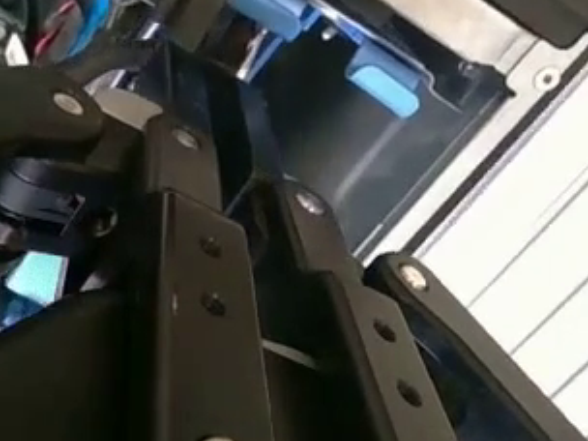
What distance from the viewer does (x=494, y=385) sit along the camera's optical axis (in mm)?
109

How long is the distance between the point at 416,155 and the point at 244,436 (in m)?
0.12

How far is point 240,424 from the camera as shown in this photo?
73 millimetres

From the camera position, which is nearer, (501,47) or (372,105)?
(501,47)

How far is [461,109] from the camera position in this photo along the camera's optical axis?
172mm

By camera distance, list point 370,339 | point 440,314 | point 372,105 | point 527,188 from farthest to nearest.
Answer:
point 527,188 → point 372,105 → point 440,314 → point 370,339

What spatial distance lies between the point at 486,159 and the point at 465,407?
2.89 inches

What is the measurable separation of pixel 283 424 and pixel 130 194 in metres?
0.04

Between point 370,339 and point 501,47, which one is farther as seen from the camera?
point 501,47

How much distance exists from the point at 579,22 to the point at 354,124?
0.256ft

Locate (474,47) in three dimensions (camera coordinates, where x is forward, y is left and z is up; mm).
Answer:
(152, -35, 34)

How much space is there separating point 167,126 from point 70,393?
59 millimetres

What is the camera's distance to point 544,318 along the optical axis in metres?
0.42

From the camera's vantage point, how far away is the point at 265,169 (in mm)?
135

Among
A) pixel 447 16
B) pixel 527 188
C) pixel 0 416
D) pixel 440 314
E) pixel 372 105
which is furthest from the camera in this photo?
pixel 527 188

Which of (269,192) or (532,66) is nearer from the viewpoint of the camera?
(269,192)

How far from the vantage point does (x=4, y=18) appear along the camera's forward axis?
28.0 centimetres

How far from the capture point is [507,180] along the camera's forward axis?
1.223 feet

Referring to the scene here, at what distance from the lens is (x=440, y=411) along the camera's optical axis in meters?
0.09

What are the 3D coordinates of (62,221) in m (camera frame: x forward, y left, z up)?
(0.108, 0.033, 0.000)

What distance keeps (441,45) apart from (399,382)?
0.08m

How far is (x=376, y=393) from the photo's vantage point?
0.09 m

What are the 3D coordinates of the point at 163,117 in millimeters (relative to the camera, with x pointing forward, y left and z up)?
(127, 22, 17)
